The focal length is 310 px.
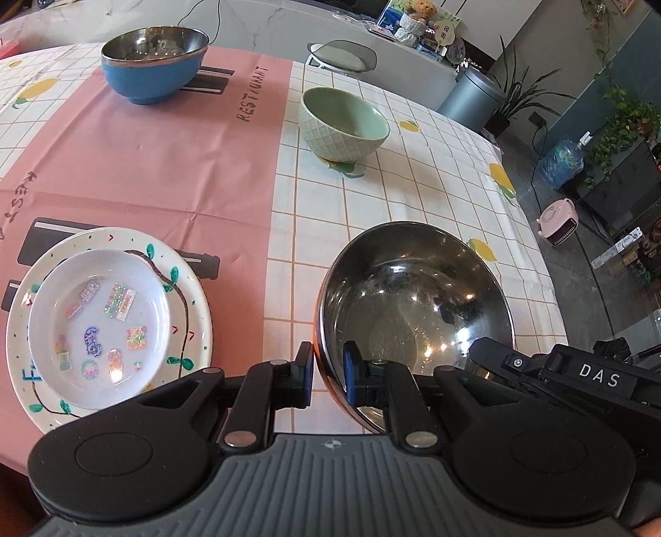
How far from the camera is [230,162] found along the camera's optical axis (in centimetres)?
25.9

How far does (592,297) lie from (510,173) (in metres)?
0.897

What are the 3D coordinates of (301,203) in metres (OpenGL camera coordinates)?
(-0.027, 0.064, -0.266)

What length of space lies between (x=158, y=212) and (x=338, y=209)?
157 mm

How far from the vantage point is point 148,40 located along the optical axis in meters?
0.233

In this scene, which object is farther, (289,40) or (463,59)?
(463,59)

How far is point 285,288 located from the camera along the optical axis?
0.221m

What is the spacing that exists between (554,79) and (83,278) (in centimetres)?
235.2

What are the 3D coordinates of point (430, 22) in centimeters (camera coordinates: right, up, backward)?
(50.5, 129.2, -111.2)

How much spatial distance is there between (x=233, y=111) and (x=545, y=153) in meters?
2.467

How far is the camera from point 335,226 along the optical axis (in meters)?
0.267

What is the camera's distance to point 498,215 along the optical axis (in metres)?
0.399

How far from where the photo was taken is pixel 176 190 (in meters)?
0.224

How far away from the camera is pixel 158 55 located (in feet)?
0.816

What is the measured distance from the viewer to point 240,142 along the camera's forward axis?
278 millimetres

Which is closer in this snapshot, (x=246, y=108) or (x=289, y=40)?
(x=246, y=108)

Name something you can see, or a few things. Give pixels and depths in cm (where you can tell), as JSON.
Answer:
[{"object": "water bottle", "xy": [562, 161]}, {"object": "grey bin", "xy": [470, 95], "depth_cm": 116.0}, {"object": "pink placemat", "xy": [165, 165], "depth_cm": 23.2}, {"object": "painted plate", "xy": [193, 301], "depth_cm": 17.1}, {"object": "small stickered dish", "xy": [98, 322], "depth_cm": 14.3}, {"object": "green bowl", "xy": [343, 124]}]

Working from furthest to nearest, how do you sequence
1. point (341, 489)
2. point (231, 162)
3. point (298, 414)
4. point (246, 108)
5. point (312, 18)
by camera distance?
point (312, 18) > point (246, 108) > point (231, 162) > point (298, 414) > point (341, 489)
